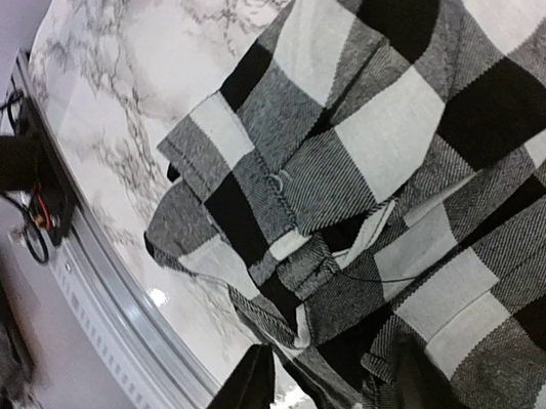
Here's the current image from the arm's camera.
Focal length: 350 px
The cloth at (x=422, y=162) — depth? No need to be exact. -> Approx. 117 mm.
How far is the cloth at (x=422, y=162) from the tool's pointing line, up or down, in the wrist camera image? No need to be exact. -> 42 mm up.
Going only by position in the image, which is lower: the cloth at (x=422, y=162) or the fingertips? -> The fingertips.
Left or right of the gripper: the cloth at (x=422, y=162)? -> Right.
